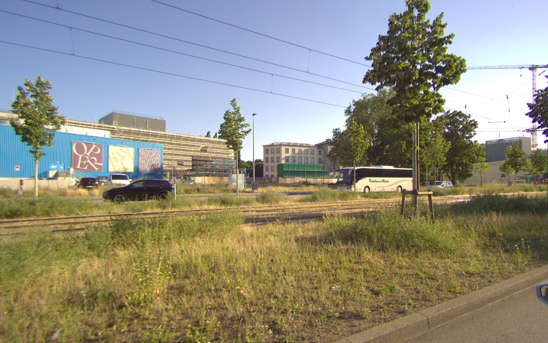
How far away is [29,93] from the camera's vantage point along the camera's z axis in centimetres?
1255

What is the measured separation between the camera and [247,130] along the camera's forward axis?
17.2 metres

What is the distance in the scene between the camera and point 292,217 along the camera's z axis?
31.6 ft

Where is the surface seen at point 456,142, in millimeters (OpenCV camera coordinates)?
(36883, -6162, 57439)

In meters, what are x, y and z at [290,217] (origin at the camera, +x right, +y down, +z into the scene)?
(0.50, 1.45, 9.67)

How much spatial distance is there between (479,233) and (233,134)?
14724 millimetres

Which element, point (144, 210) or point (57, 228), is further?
point (144, 210)

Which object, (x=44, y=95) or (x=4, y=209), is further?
(x=44, y=95)

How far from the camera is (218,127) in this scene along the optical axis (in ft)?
58.5

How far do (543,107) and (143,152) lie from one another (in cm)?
5482

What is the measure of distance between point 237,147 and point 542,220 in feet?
47.0

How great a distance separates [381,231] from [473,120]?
64792mm

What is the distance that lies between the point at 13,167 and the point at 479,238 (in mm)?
50687

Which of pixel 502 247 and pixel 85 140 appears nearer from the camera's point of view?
pixel 502 247

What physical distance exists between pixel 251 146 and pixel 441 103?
26.3 meters

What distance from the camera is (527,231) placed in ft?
23.6

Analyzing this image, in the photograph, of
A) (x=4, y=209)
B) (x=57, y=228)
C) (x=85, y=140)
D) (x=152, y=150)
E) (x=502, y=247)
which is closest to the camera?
(x=502, y=247)

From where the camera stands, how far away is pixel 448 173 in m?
68.0

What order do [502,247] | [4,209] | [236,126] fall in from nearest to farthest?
[502,247], [4,209], [236,126]

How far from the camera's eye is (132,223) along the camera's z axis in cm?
575

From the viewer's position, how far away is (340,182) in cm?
3426

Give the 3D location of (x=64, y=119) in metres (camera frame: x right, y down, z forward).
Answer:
(-10.27, -2.51, 13.62)

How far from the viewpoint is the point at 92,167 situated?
45817mm
